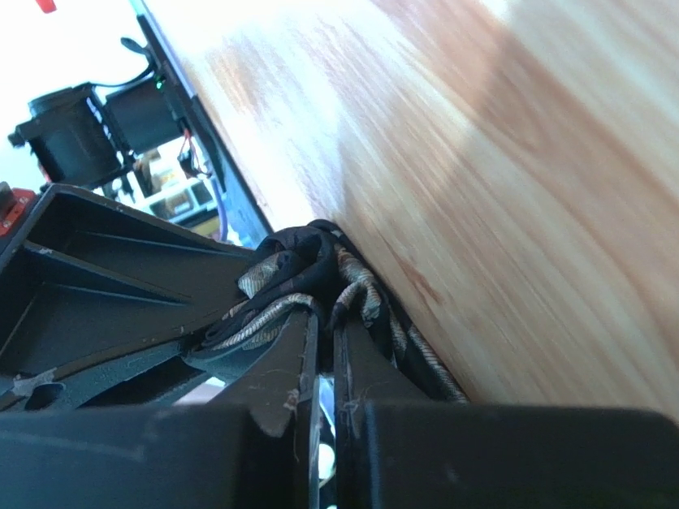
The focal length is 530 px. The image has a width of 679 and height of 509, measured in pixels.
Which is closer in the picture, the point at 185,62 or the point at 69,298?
the point at 69,298

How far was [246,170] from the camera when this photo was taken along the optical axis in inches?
13.27

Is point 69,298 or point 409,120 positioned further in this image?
point 69,298

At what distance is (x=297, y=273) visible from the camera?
15.4cm

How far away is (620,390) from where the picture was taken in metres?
0.063

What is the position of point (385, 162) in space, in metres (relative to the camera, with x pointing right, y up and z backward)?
(0.009, 0.017, -0.100)

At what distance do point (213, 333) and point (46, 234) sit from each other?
5.8 cm

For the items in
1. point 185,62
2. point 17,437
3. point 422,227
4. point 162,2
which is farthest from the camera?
point 185,62

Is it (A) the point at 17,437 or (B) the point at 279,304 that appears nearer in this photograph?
(A) the point at 17,437

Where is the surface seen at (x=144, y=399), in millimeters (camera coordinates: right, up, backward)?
(-59, -44, -156)

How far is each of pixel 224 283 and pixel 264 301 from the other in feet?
0.067

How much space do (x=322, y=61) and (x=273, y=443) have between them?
8.4 cm

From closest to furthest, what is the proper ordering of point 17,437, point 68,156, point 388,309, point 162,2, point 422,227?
1. point 17,437
2. point 422,227
3. point 388,309
4. point 162,2
5. point 68,156

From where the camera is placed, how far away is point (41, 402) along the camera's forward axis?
12.4 centimetres

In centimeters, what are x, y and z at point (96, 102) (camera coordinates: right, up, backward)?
(-22.3, 13.9, -47.5)

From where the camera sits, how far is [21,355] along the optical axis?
0.137 meters

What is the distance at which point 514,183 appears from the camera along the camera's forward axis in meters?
0.063

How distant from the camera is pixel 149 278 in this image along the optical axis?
6.22 inches

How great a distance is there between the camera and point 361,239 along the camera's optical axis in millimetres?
146

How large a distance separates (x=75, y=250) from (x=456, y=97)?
0.136 meters

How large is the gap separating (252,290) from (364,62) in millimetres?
86

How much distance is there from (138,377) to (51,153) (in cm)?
36.4

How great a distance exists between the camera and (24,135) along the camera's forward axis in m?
0.427
